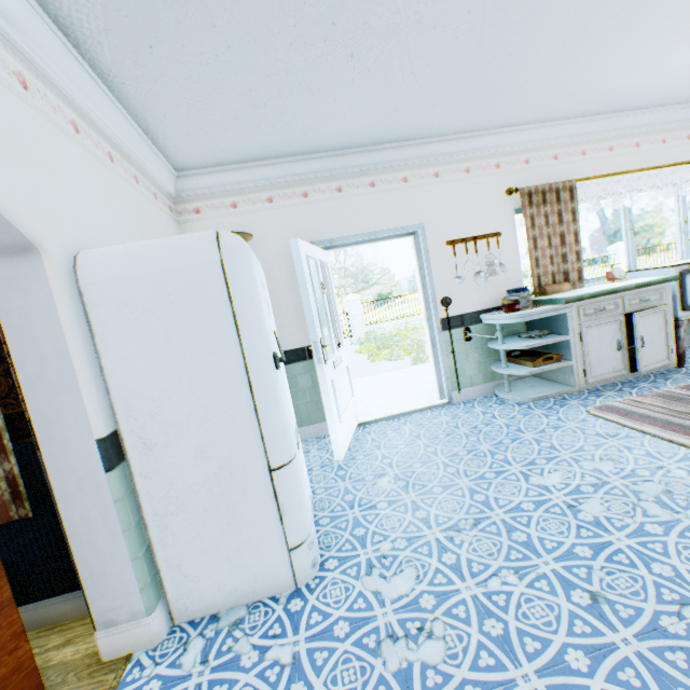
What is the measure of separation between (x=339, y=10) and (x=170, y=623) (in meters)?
3.60

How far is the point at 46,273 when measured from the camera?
1.56m

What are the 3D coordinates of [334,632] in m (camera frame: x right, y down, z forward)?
(-0.05, 1.38, 1.66)

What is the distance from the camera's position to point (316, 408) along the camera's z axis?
421 centimetres

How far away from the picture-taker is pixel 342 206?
4.04 metres

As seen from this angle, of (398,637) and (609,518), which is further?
(609,518)

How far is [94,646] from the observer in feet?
6.04

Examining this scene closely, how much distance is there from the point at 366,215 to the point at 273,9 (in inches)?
90.0

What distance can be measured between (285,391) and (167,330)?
77 cm

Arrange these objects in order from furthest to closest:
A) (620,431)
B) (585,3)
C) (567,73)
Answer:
1. (567,73)
2. (620,431)
3. (585,3)

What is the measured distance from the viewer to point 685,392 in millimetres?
3424

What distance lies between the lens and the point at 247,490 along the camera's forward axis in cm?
187

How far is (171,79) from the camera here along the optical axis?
2297 mm

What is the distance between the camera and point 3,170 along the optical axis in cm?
138

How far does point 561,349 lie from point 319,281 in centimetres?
288

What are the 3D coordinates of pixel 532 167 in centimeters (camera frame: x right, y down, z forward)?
(236, -224, 435)

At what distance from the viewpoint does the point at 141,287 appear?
5.59ft

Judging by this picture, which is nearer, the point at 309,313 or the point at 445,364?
the point at 309,313

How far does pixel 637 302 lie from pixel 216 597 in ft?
16.1

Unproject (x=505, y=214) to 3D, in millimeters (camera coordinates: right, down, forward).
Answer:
(2019, -1652, 4352)

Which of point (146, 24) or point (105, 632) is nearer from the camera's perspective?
point (105, 632)

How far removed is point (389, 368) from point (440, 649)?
8655 mm

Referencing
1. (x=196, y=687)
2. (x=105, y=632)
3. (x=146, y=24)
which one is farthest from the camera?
(x=146, y=24)
